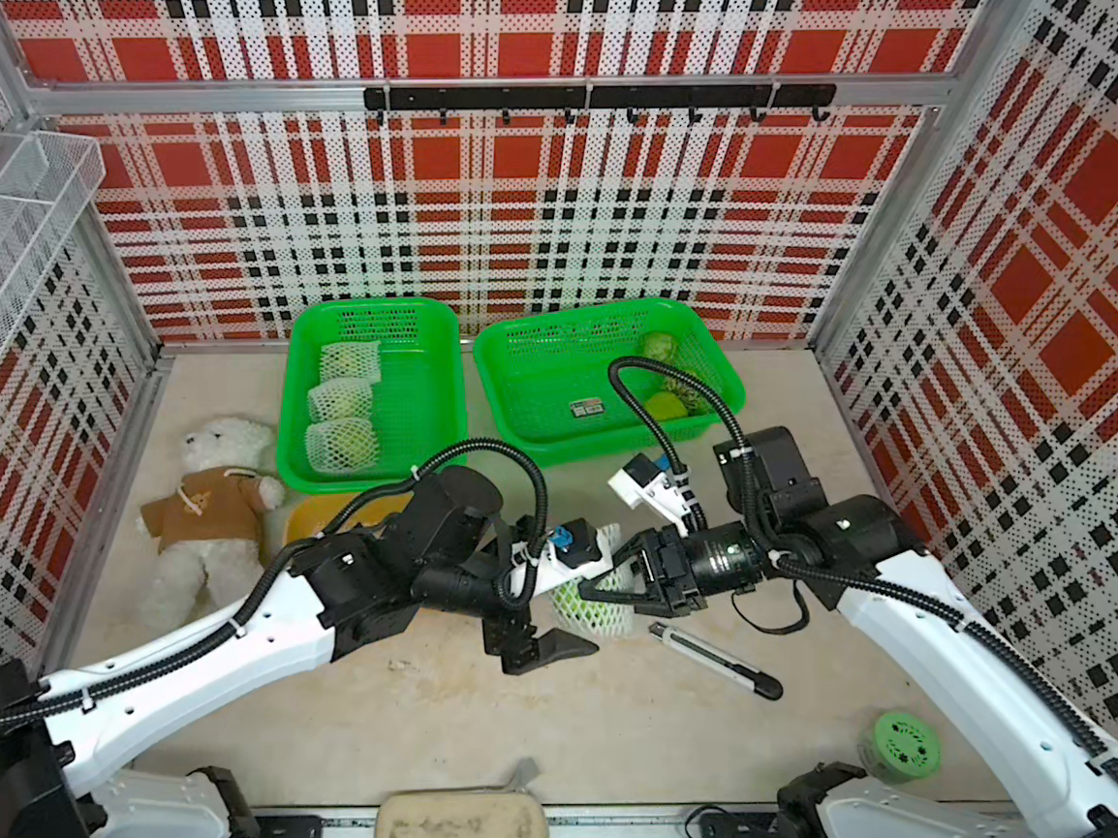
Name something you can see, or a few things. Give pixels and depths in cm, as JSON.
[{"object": "black hook rail", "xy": [505, 98], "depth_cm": 89.5}, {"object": "beige sponge block", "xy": [427, 833], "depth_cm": 72.5}, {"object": "black pen tool", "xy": [760, 681], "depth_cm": 85.9}]
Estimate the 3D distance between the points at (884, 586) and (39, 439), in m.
0.987
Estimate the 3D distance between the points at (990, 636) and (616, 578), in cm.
27.2
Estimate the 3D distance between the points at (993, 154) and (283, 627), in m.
0.997
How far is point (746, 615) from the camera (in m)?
0.616
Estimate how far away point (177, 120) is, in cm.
95.4
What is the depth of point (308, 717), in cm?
84.4
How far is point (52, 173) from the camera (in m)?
0.932
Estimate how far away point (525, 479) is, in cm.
56.1
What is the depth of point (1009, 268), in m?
0.851
